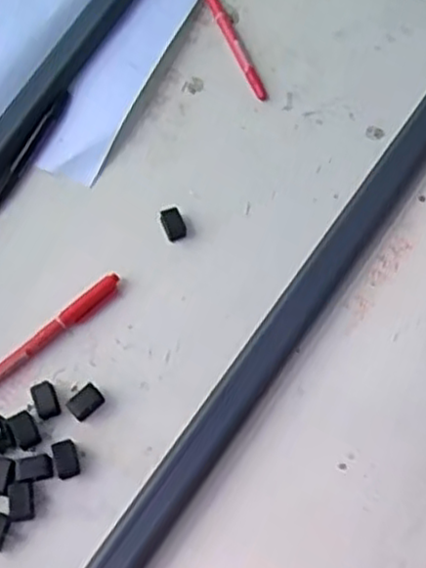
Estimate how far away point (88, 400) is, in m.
0.481
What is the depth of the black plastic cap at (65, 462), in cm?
46.6
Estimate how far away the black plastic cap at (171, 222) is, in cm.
53.8
